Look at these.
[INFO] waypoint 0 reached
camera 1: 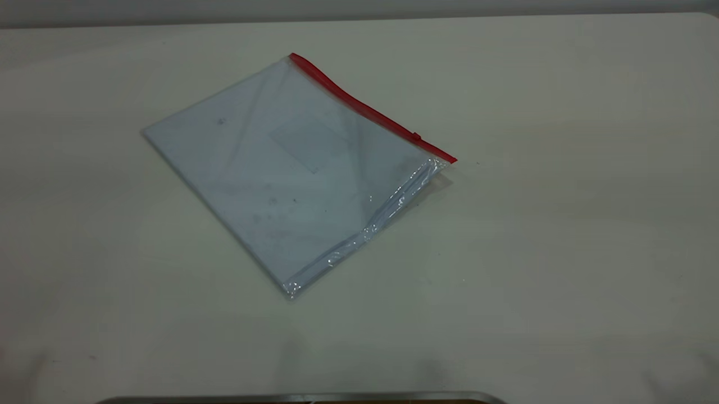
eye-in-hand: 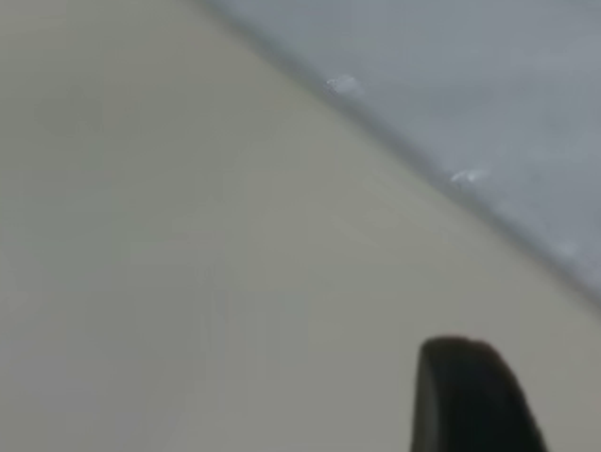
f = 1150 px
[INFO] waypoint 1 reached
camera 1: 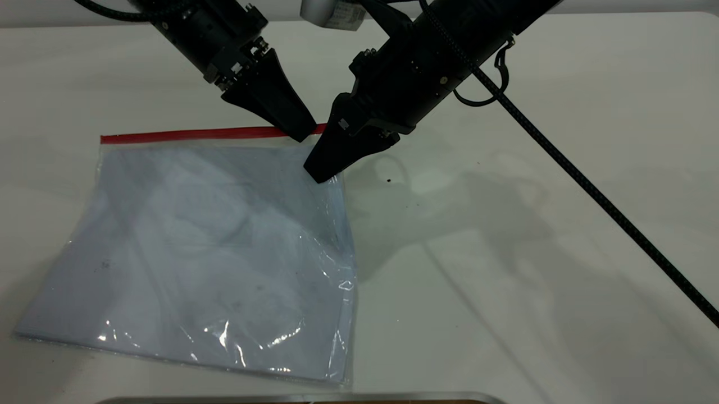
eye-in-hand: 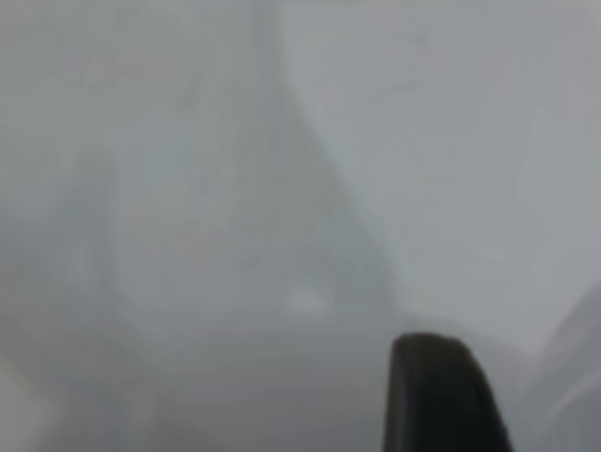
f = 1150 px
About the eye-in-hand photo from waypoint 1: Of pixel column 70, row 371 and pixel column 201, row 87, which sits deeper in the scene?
Pixel column 201, row 87.
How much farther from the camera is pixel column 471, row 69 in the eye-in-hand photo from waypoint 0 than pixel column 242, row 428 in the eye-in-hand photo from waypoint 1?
288 mm.
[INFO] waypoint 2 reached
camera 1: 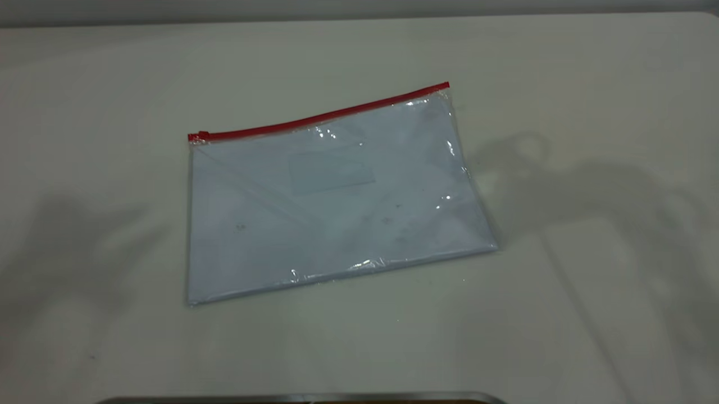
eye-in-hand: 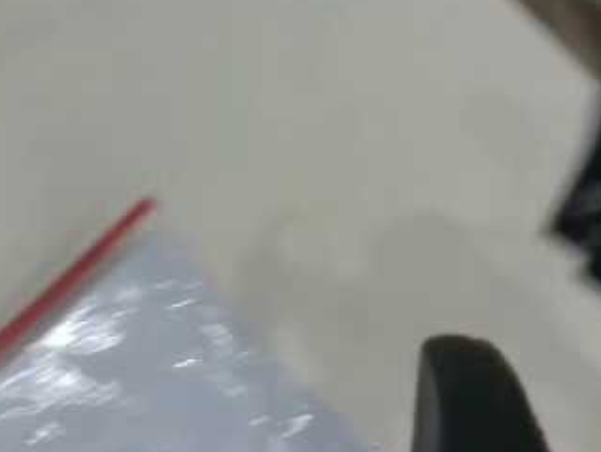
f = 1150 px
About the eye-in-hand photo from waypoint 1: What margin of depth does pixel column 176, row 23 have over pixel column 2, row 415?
Approx. 51 mm.
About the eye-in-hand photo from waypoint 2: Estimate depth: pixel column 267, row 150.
Approx. 830 mm.
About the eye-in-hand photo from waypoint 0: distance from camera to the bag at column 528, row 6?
Approx. 563 mm.
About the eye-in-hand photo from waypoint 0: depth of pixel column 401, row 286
Approx. 513 mm.
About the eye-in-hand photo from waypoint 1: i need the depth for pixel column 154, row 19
Approx. 270 mm.
